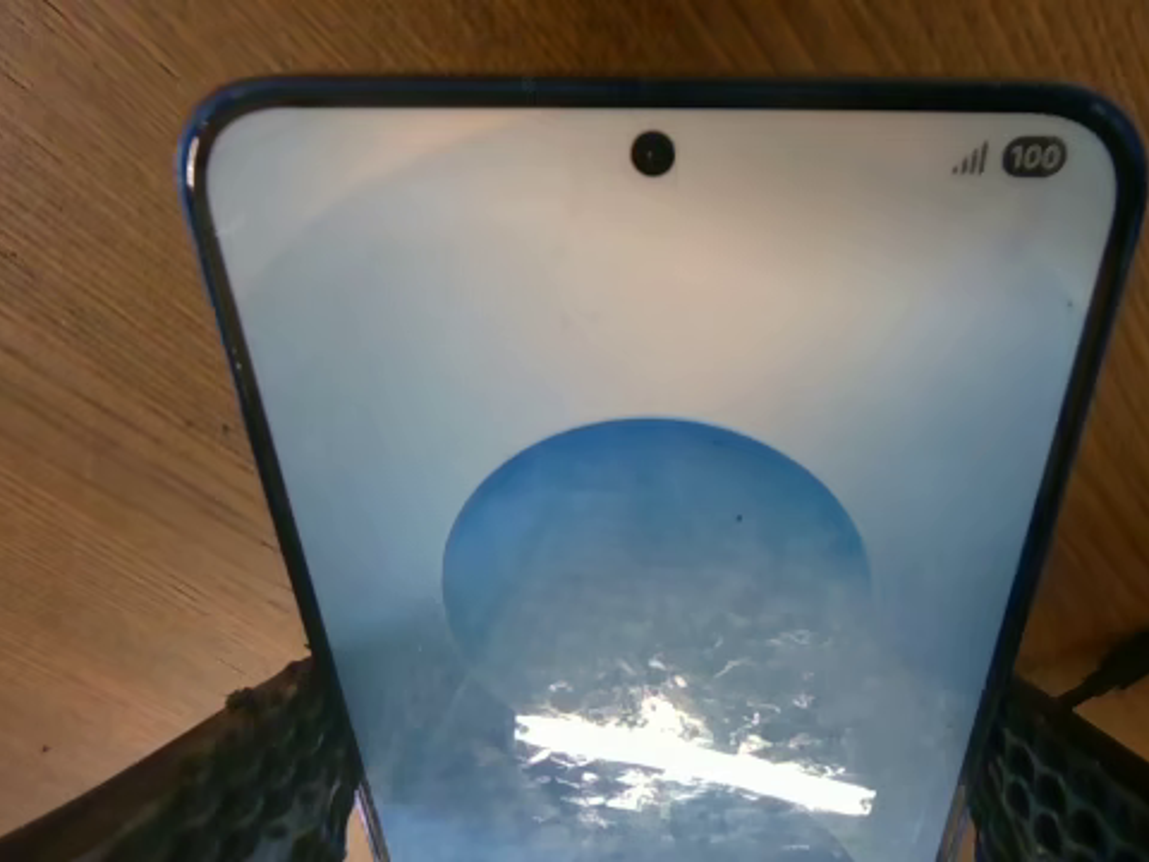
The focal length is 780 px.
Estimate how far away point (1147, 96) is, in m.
0.15
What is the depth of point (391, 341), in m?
0.07
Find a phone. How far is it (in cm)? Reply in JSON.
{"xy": [666, 326], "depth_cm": 6.5}
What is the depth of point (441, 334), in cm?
6.7
